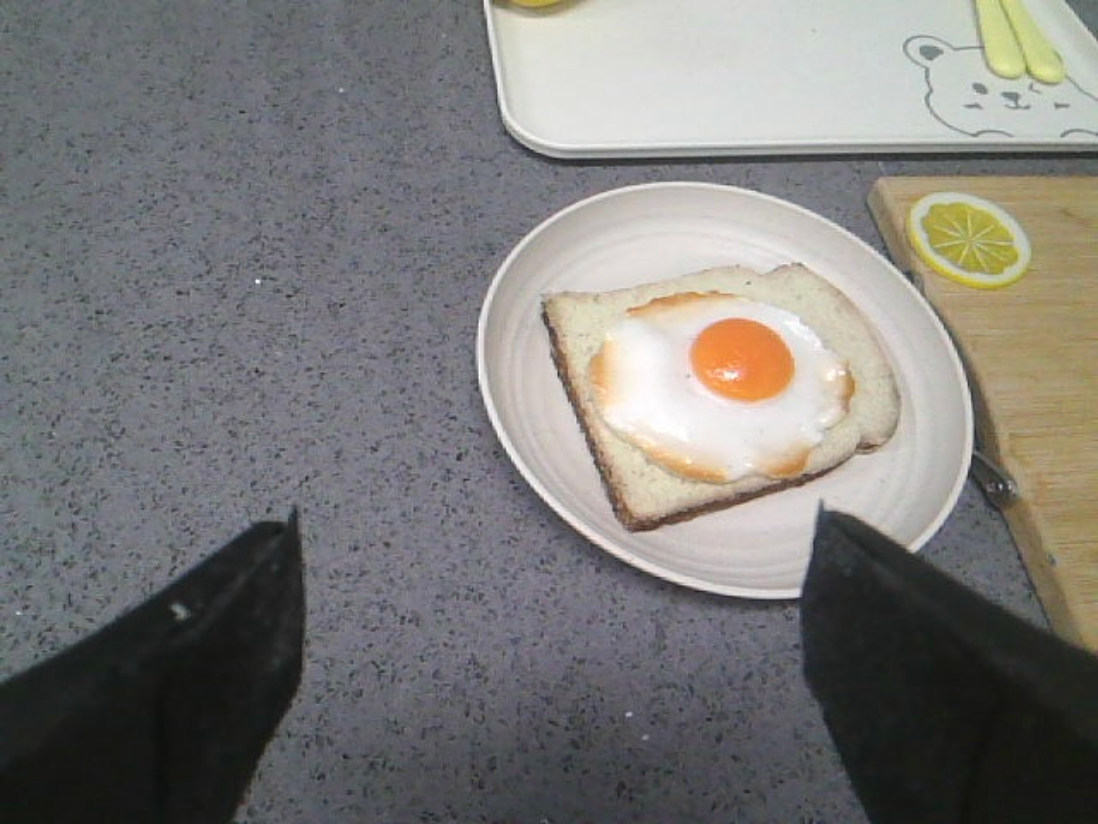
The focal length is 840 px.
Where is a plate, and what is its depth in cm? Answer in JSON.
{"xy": [645, 232], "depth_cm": 39.5}
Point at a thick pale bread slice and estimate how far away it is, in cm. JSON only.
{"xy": [649, 496], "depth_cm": 30.9}
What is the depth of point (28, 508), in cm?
30.0
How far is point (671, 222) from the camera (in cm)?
39.7
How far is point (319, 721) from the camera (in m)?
0.27
